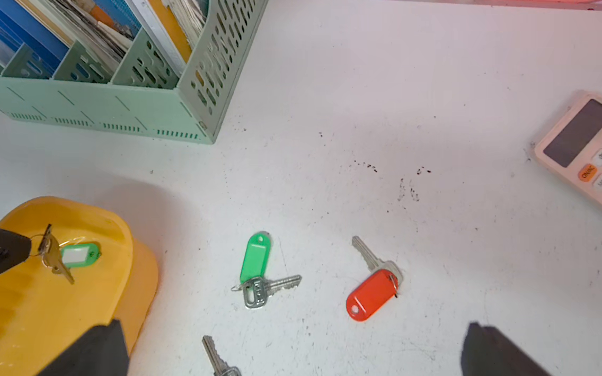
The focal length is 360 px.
Seen from the camera, the spot at <574, 347> lies at a depth of 272 mm.
Straight-line distance, the spot at <584, 4> to the spot at <574, 347>: 360 mm.
Of the spot at <342, 319> and the spot at <584, 4>, nearest the camera position is the spot at <342, 319>.
Seen from the camera, the spot at <234, 43> lies at a depth of 425 mm.
